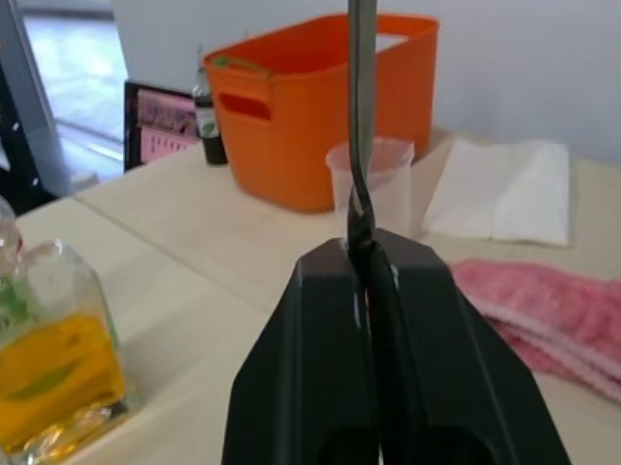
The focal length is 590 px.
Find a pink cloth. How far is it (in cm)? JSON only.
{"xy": [617, 337], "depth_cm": 35.2}
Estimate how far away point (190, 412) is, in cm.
37.9
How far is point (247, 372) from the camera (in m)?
0.069
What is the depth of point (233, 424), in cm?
6.4
